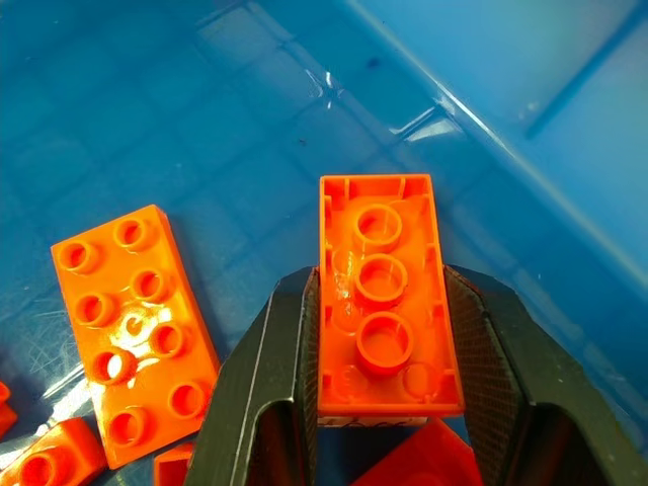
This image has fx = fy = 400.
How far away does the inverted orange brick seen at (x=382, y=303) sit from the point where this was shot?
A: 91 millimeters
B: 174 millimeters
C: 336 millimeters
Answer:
A
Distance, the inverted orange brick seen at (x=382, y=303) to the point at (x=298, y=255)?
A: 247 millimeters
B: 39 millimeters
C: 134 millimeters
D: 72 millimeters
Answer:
B
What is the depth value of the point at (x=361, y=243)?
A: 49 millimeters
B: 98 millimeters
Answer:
B
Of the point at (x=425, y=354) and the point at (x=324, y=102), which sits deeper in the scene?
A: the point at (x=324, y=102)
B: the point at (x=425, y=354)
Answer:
A
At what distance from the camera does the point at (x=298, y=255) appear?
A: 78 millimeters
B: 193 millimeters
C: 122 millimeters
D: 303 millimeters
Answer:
C
